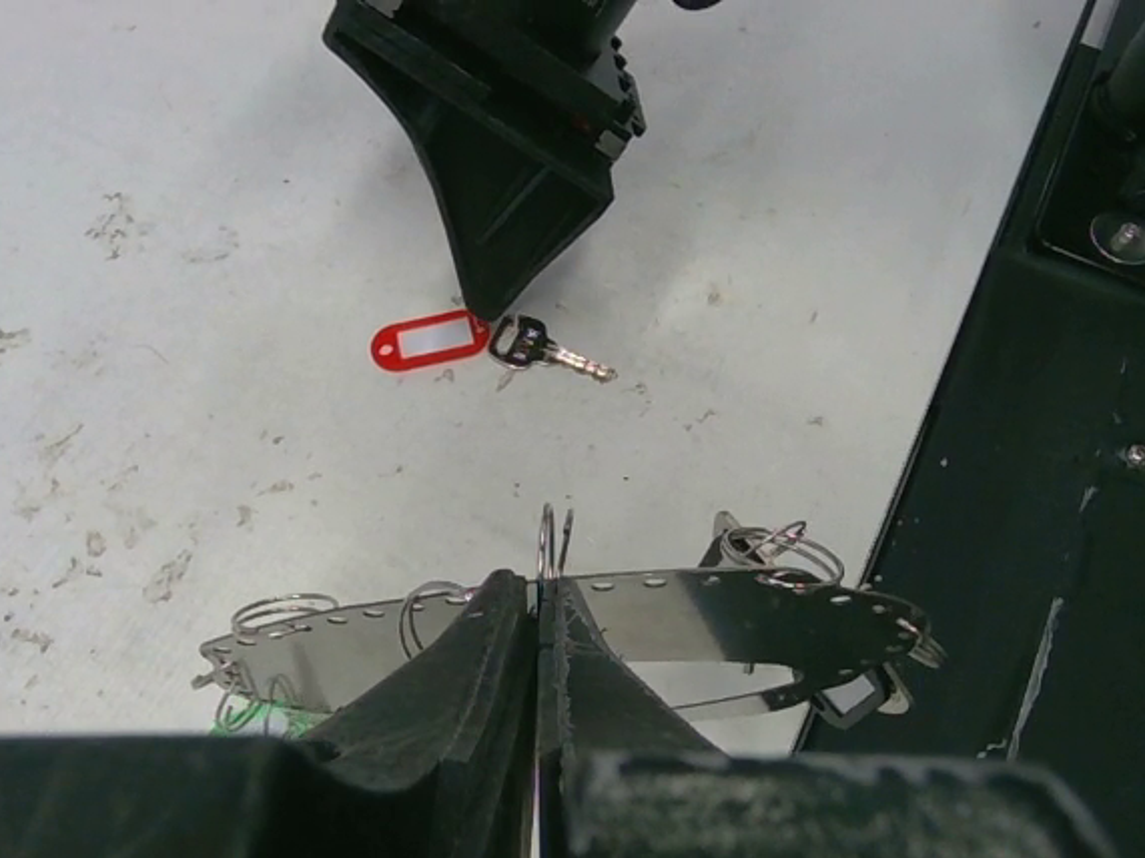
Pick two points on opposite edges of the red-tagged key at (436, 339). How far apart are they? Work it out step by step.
Real size ≈ 4.9 cm
Edge pixels: (371, 353), (489, 328)
Apparent size = √((489 − 371)² + (353 − 328)²) = 121 px
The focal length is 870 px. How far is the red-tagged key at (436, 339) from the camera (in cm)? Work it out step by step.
Depth = focal length × real size ÷ apparent size = 870 × 4.9 ÷ 121 = 35.2 cm
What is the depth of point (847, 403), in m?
0.348
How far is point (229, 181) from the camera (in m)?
0.393
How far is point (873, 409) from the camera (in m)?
0.347
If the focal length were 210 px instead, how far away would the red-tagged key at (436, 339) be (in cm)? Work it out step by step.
Depth = focal length × real size ÷ apparent size = 210 × 4.9 ÷ 121 = 8.5 cm
